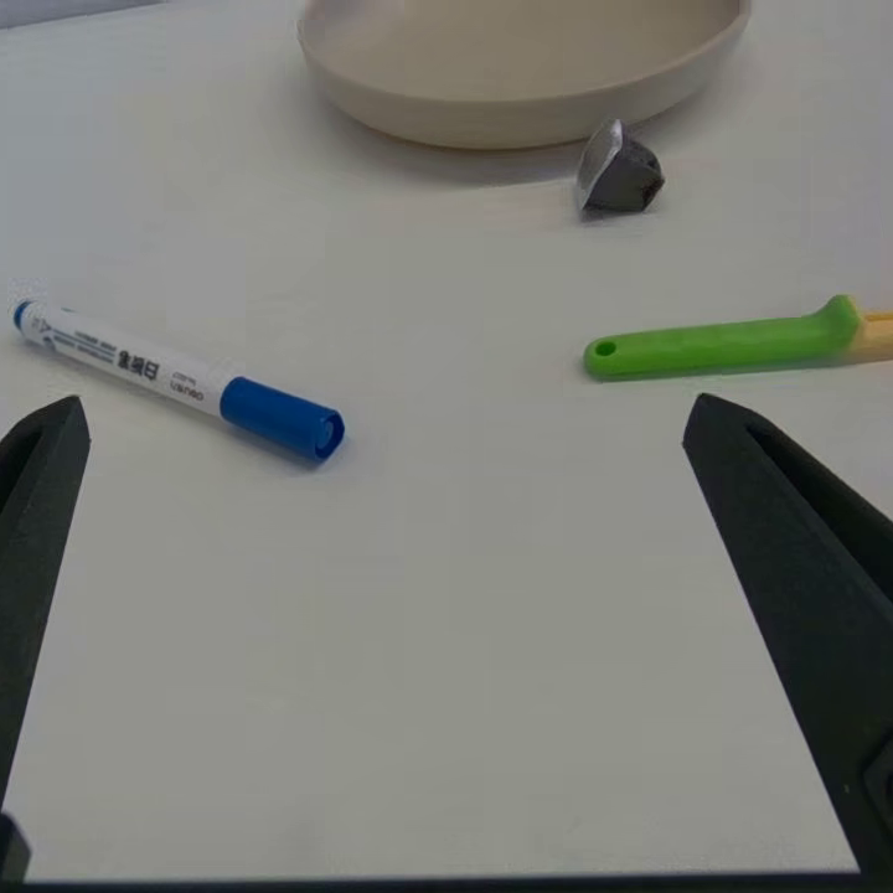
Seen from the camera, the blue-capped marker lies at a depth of 27 centimeters.
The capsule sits 30 centimeters from the camera.
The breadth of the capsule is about 3 centimeters.
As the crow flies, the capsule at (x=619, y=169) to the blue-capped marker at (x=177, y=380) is 18 centimeters.
